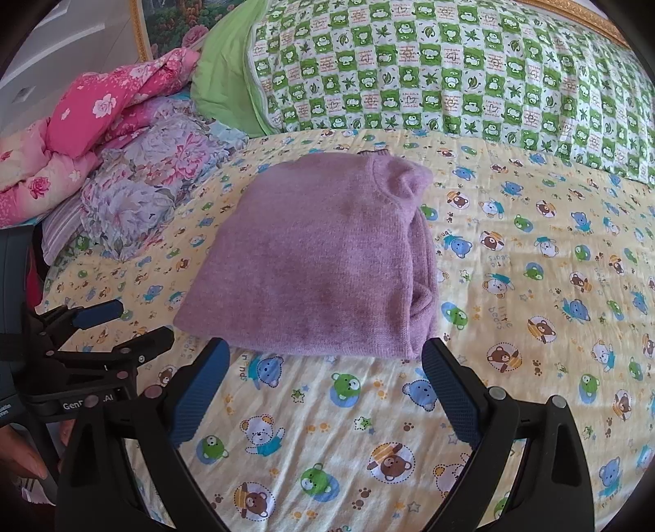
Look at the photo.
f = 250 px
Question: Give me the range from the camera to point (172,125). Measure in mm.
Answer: approx. 491mm

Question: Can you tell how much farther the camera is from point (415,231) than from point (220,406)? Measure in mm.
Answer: approx. 43mm

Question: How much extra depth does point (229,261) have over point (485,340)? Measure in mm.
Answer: approx. 45mm

